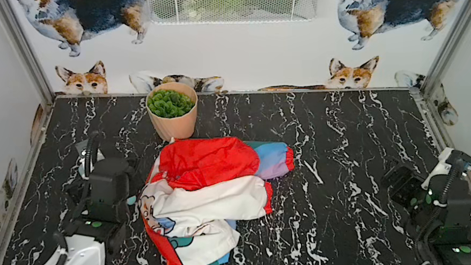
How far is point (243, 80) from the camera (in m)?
1.264
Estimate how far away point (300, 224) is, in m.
0.964
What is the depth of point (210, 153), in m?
1.021
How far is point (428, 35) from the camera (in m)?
1.139
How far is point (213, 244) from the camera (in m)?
0.858
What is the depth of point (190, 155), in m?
1.028
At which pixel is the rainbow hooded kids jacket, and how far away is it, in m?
(199, 189), 0.923 m
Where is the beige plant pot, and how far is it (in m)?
(170, 129), 1.054 m
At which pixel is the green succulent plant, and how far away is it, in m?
(165, 104), 1.042 m
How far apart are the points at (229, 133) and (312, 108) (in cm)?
27.0
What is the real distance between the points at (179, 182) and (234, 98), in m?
0.369
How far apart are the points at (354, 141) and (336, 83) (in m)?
0.228
